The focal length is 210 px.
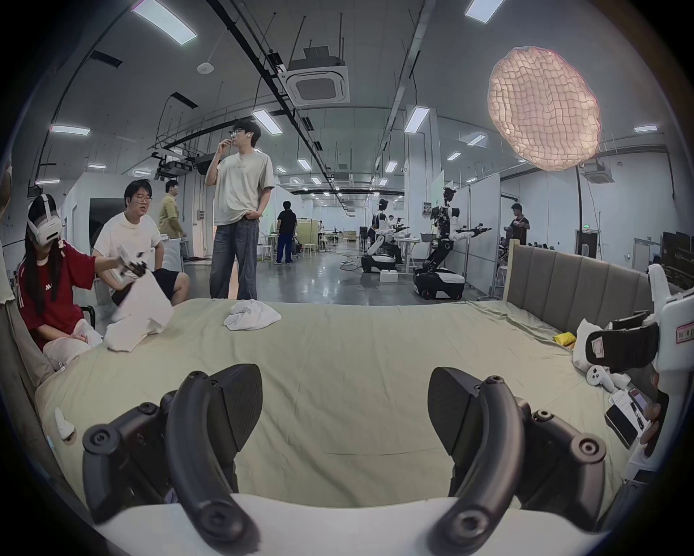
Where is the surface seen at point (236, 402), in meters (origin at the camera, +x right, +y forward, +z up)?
(-0.052, 0.075, -0.058)

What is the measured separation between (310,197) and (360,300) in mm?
5590

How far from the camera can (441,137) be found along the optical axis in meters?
5.149

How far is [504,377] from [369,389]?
0.388m

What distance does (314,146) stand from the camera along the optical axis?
634.3cm

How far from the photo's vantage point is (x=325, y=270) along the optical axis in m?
4.408

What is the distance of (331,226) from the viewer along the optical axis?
6.898 meters

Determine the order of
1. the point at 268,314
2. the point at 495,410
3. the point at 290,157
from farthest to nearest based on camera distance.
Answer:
the point at 290,157, the point at 268,314, the point at 495,410

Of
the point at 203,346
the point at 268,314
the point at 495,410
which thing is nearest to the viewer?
the point at 495,410

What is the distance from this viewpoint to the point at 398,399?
1.321 feet

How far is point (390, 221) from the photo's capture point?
4.235m

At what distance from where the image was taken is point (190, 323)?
27.83 inches

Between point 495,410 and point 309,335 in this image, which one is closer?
point 495,410

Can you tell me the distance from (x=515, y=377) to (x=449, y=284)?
2.223 metres

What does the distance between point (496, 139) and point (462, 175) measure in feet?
6.744

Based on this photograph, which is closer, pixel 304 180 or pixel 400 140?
pixel 400 140

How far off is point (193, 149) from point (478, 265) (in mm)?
8579

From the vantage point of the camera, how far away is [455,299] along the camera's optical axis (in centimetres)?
251.8

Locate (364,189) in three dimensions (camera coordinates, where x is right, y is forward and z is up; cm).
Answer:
(60.9, 688.9, 322.1)

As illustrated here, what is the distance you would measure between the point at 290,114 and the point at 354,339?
4914mm

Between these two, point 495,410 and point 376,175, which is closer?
point 495,410

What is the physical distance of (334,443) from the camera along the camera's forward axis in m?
0.292

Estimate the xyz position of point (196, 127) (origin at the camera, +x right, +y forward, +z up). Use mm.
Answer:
(-4676, 4012, 4691)
